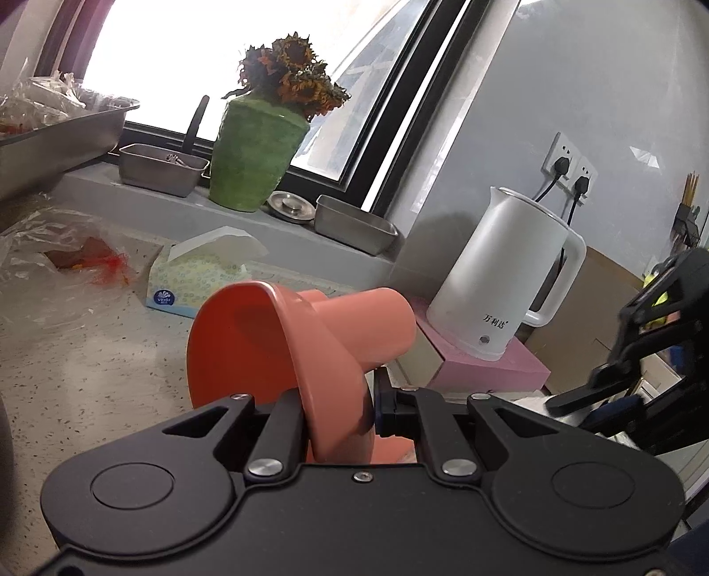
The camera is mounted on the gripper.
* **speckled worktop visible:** YES.
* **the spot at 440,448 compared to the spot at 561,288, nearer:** The spot at 440,448.
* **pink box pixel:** 487,368
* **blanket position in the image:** Not in this picture.
